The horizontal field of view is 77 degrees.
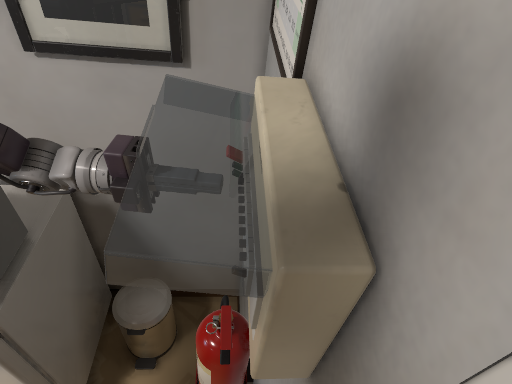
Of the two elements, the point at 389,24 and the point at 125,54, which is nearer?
the point at 389,24

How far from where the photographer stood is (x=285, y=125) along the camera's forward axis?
36.2 cm

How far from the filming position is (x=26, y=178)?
17.51 inches

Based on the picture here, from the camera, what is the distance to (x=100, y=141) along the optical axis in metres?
1.103

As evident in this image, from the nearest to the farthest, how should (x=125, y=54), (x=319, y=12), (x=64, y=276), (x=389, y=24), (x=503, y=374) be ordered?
(x=503, y=374) → (x=389, y=24) → (x=319, y=12) → (x=125, y=54) → (x=64, y=276)

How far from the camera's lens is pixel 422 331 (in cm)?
18.2

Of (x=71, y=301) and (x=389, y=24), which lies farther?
(x=71, y=301)

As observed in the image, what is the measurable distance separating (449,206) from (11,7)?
41.33 inches

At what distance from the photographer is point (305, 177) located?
0.299 m

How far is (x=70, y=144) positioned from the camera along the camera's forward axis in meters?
1.105

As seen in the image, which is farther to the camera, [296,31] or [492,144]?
[296,31]

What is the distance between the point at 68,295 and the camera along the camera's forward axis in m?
1.248

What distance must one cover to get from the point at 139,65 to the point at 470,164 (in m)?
0.963

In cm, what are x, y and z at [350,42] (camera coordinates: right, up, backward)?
(8.9, 14.1, -30.3)

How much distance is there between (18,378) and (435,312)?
122.9 centimetres

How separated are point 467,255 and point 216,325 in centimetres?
65.7

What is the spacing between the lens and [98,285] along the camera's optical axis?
155.5 cm

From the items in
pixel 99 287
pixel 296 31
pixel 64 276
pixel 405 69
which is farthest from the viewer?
pixel 99 287

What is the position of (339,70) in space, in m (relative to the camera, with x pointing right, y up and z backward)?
(0.086, 0.125, -0.330)

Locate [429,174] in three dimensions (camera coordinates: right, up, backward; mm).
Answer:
(97, 10, -181)

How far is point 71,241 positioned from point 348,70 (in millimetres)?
1287

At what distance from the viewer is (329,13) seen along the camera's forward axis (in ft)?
1.213

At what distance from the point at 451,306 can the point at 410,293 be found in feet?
0.115
